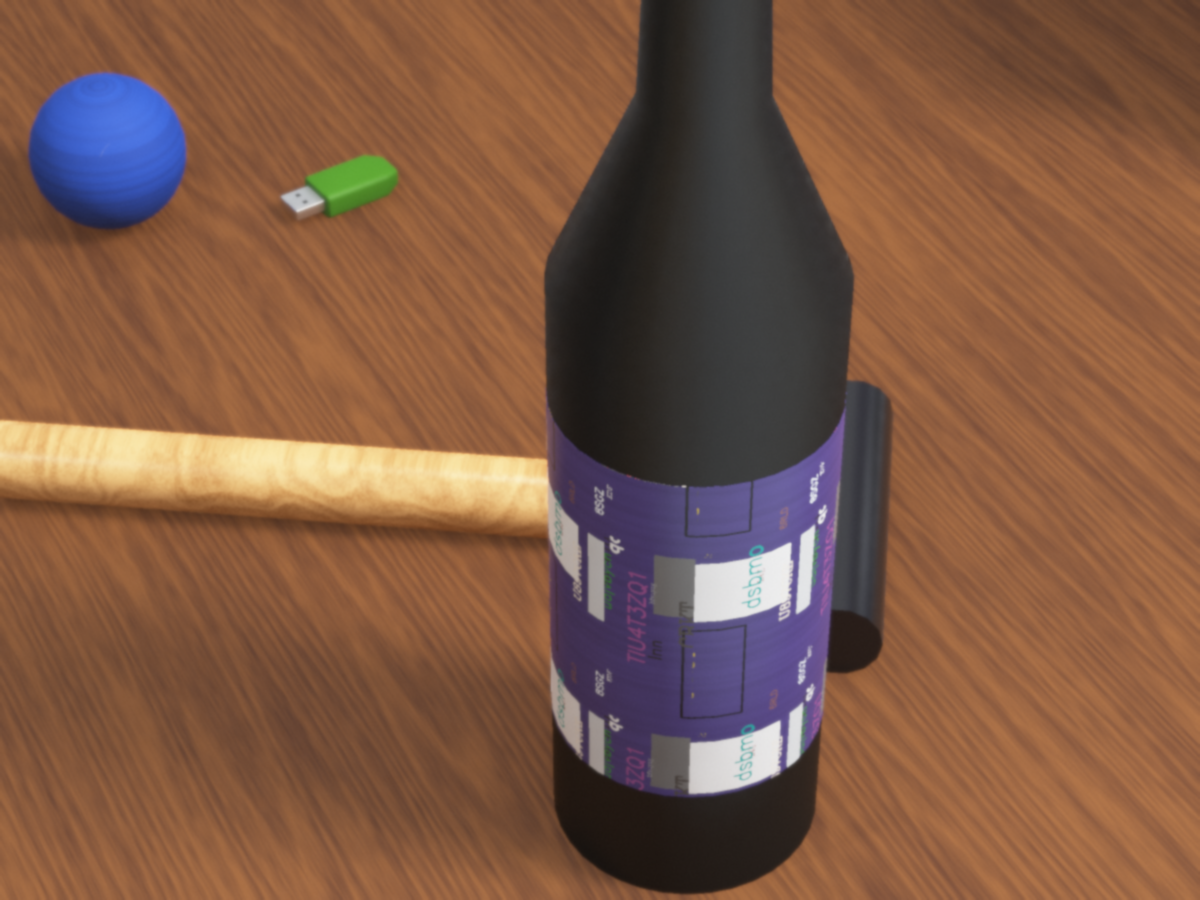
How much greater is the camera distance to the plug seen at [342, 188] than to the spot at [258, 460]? 142 millimeters more distance.
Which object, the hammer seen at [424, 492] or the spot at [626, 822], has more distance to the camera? The hammer seen at [424, 492] is the more distant one.
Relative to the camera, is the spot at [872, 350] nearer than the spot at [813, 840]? no
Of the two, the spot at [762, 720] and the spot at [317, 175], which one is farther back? the spot at [317, 175]
